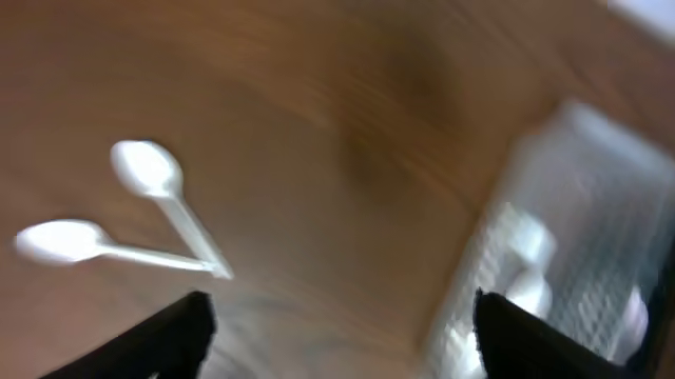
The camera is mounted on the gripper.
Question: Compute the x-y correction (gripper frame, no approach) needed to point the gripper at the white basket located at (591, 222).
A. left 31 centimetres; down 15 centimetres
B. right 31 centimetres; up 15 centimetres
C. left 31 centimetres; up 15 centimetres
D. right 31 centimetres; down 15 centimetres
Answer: D

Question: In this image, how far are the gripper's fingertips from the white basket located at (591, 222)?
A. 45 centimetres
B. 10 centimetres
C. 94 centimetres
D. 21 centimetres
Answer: A

